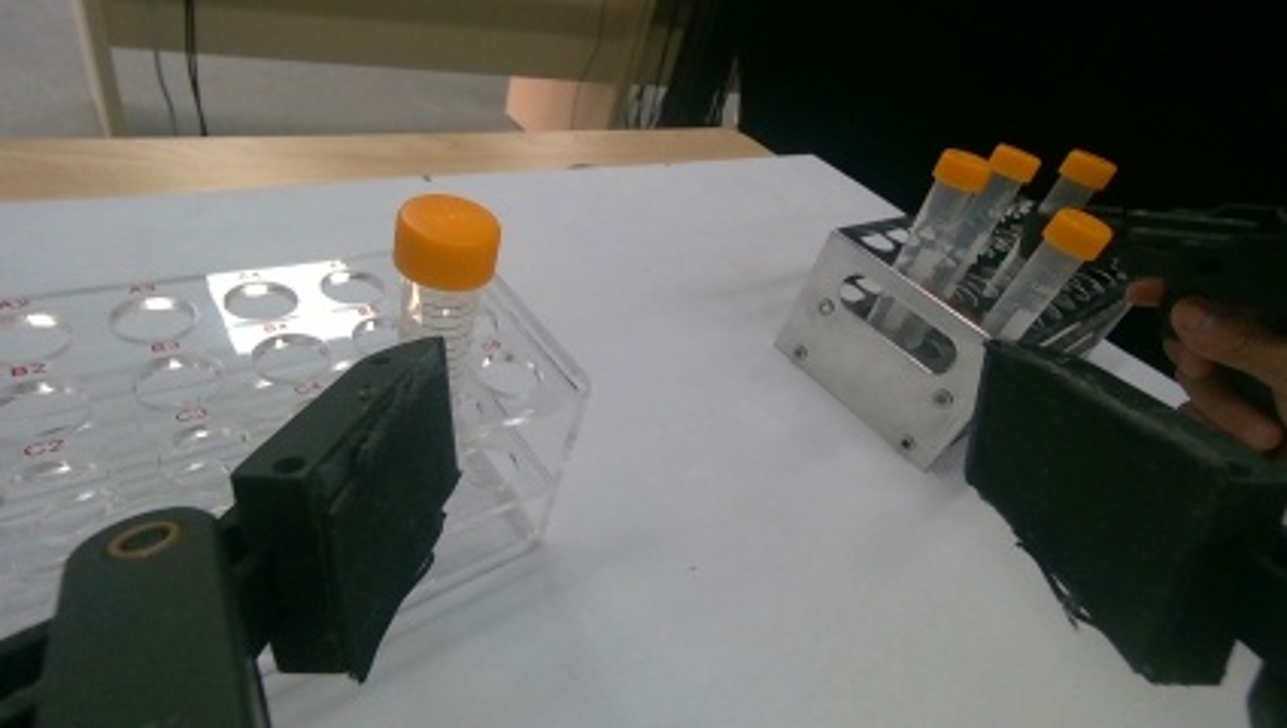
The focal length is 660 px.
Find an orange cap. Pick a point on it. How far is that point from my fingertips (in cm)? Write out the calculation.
Where the fingertips would meet: pixel (701, 375), depth ≈ 11.2 cm
Orange cap: pixel (447, 229), depth ≈ 13.1 cm
Ahead = object depth - fingertip depth = 13.1 - 11.2 = 1.9 cm
Right of the fingertips ≈ -4.9 cm
Down from the fingertips ≈ -2.9 cm
Total distance = √(ahead² + right² + down²) = √(1.9² + (-4.9)² + (-2.9)²) = 6.0 cm
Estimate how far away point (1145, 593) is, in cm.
6.8
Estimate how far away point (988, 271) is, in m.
0.332
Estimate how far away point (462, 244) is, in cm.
13.0
